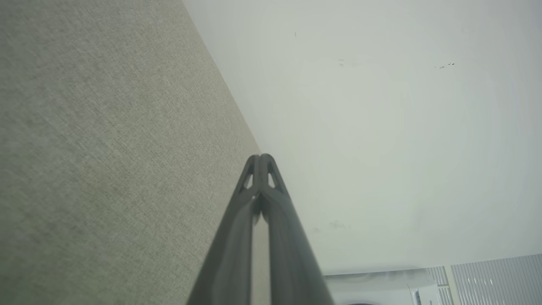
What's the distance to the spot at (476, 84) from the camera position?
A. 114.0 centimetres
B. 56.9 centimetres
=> B. 56.9 centimetres
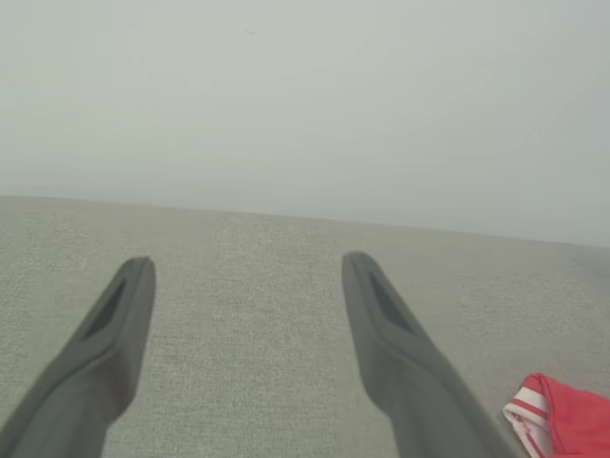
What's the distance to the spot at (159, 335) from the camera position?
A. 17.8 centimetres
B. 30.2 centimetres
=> B. 30.2 centimetres
